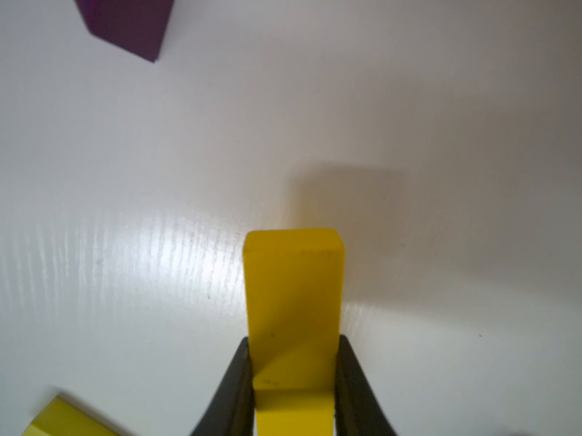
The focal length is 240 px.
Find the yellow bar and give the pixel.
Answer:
(293, 298)

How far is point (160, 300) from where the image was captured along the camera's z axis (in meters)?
0.113

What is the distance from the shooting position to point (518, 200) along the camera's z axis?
0.099m

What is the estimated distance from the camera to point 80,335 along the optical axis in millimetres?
118

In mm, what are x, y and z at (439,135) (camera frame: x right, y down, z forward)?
(56, -29, 93)

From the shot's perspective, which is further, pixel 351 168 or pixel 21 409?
pixel 21 409

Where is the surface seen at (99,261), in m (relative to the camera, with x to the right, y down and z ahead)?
(-0.084, 0.018, 0.108)

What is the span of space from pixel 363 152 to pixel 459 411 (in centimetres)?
13.8

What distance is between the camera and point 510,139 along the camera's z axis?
93mm

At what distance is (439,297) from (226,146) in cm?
11.1

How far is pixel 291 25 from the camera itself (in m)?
0.082

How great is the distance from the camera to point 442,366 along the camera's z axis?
0.402ft

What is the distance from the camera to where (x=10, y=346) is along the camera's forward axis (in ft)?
0.395

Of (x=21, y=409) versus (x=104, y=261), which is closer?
(x=104, y=261)

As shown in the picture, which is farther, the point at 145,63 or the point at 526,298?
the point at 526,298

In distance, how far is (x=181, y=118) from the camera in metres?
0.090

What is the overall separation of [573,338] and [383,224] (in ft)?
0.354

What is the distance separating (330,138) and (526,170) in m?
0.078
